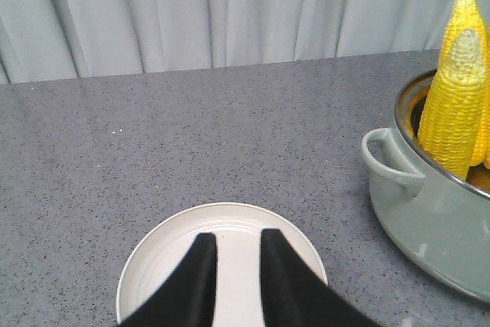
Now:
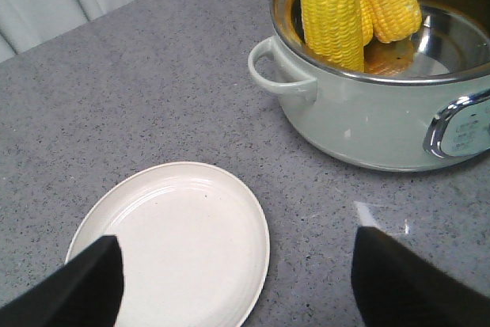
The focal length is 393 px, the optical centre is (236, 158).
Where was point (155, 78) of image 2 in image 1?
[255, 131]
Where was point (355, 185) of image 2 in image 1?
[423, 295]
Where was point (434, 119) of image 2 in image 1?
out of view
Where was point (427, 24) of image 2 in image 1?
out of view
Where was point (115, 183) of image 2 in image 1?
[192, 205]
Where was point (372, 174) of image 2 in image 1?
[443, 291]
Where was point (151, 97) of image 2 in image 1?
[246, 145]
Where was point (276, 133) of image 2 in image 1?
[355, 217]
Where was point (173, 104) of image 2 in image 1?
[264, 158]
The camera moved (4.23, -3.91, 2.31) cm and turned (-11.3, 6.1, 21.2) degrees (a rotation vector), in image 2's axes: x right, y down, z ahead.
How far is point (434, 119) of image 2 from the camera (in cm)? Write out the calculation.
Same point in image 1: out of view, so can't triangulate
Depth ≈ 30.1 cm
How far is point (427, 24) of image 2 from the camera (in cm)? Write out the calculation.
Same point in image 1: out of view, so can't triangulate
Depth ≈ 42.2 cm
